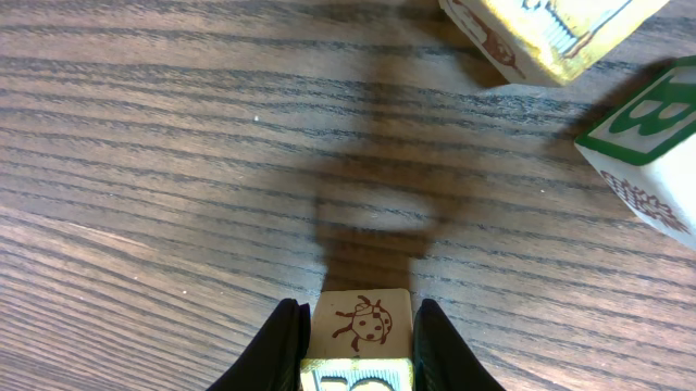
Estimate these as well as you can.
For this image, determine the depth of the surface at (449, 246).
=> Approximately 10.9 cm
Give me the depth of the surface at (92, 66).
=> Approximately 10.5 cm
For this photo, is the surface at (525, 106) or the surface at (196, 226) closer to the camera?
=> The surface at (525, 106)
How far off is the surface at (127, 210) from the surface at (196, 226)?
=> Approximately 2.5 cm
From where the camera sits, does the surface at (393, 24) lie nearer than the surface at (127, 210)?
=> Yes
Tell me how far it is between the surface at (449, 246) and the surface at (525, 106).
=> Approximately 4.5 cm
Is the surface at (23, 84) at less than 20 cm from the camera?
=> Yes
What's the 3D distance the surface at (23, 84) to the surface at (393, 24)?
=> Approximately 11.5 cm
